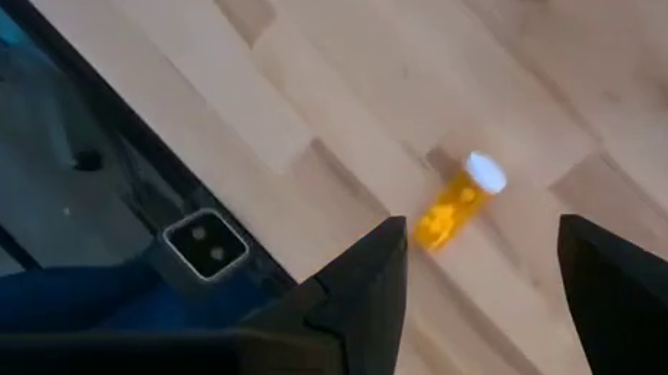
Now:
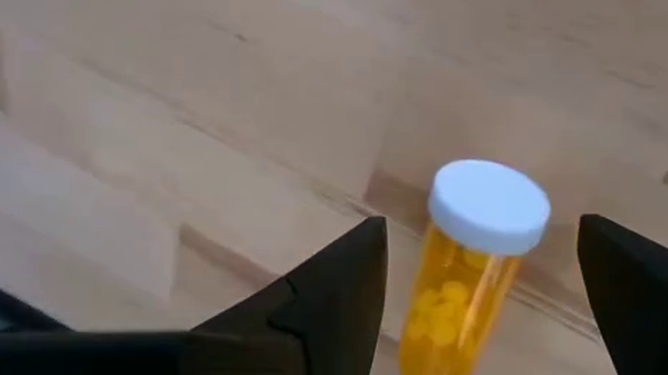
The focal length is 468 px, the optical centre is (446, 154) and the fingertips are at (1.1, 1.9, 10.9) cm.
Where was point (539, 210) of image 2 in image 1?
[502, 181]
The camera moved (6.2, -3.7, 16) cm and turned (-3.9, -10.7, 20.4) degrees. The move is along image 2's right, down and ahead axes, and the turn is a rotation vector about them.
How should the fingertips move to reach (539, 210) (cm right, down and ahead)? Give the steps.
Match in image 1: (502, 181)
Lens distortion: small
Without the rotation = (502, 181) rotated by (3.9, 10.7, -20.4) degrees = (592, 112)
Parallax in y = 112 - 210 = -98 px
Pixels from centre = 112 - 154 = -42 px
Depth = (focal length * move down - pixels from centre * move ahead) / parallax = (468 * (-3.7) - (-42) * 16) / (-98) = (-1731.6 - (-672)) / (-98) = -1059.6 / (-98) = 10.8 cm
Right of the camera = (x - centre x) * depth / focal length = (539 - 446) * 10.8 / 468 = 2.1 cm
Down from the camera = (y - centre y) * depth / focal length = (210 - 154) * 10.8 / 468 = 1.3 cm
From the fingertips = (right, down, depth) - fingertips = (2.1, 1.3, 10.8) - (1.1, 1.9, 10.9) = (1.0, -0.6, -0.1) cm
Would closing now pinch that exact spot? yes
